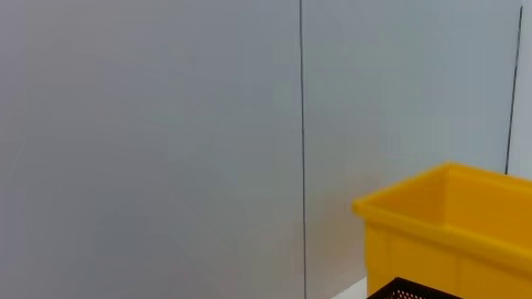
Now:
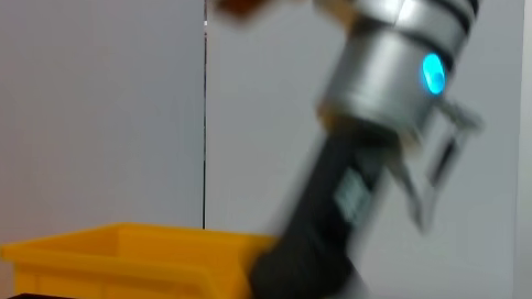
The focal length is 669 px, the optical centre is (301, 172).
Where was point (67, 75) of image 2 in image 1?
[398, 5]
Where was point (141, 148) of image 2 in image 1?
[458, 67]
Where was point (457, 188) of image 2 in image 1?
out of view
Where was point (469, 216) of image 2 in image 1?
out of view
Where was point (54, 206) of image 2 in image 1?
[382, 140]
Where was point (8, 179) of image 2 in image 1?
[347, 122]
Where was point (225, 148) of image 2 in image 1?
out of view
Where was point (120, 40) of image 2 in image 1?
out of view
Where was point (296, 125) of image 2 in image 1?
out of view
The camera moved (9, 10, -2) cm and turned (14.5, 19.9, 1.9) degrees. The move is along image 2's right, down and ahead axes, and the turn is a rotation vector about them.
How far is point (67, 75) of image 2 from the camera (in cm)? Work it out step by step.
Match in image 1: (398, 5)
Lens distortion: small
With the camera's turn undone = (398, 5) rotated by (-14.5, -19.9, -1.9) degrees = (160, 179)
Shift in y = 179 - 75 = 104 px
Pixels from centre = 179 - 172 = 7 px
Depth = (focal length * move down - pixels from centre * move ahead) / shift = (669 * 10 - 7 * (-2)) / 104 = (6690 - (-14)) / 104 = 6704 / 104 = 64.5 cm
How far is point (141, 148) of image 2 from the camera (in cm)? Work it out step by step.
Match in image 1: (458, 67)
Lens distortion: small
With the camera's turn undone = (458, 67) rotated by (-14.5, -19.9, -1.9) degrees = (220, 238)
Shift in y = 238 - 148 = 90 px
Pixels from centre = 238 - 172 = 66 px
Depth = (focal length * move down - pixels from centre * move ahead) / shift = (669 * 10 - 66 * (-2)) / 90 = (6690 - (-132)) / 90 = 6822 / 90 = 75.8 cm
